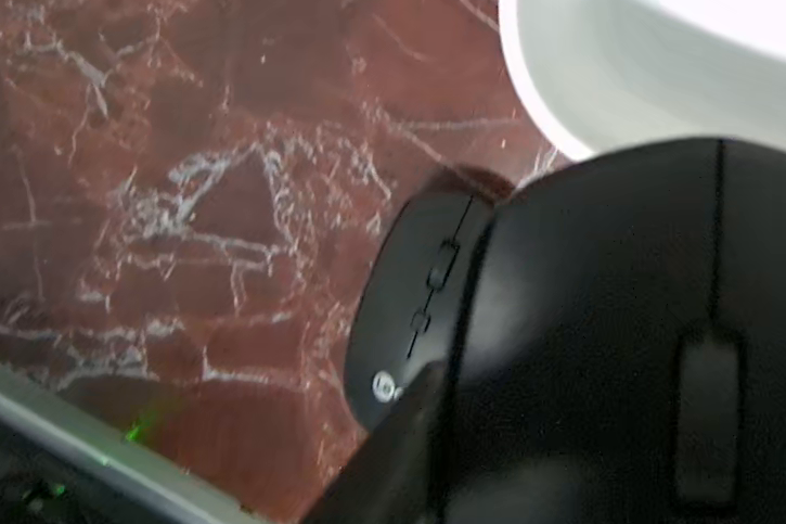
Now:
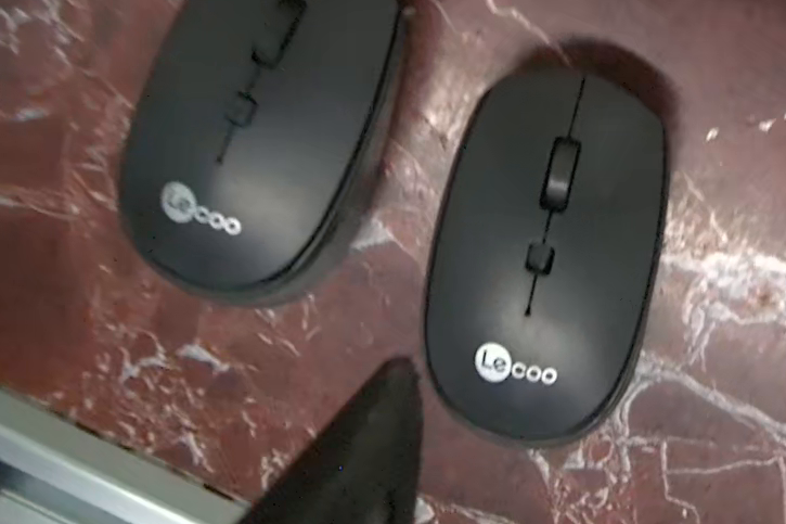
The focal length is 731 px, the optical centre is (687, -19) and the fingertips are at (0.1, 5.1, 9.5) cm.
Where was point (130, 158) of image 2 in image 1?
[350, 352]
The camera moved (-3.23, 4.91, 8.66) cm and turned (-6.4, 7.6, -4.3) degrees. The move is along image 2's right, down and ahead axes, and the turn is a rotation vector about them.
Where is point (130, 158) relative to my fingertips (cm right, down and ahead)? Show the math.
Same point in image 1: (350, 352)
Lens distortion: small, but non-square pixels can throw off triangulation
Depth by eye ≈ 18.3 cm
Right of the camera ≈ -14.0 cm
Down from the camera ≈ 4.1 cm
From the fingertips = (right, down, depth) - fingertips = (-14.0, 4.1, 18.3) - (0.1, 5.1, 9.5) = (-14.1, -1.0, 8.8) cm
If I closed now, would that point be between the fingertips? no
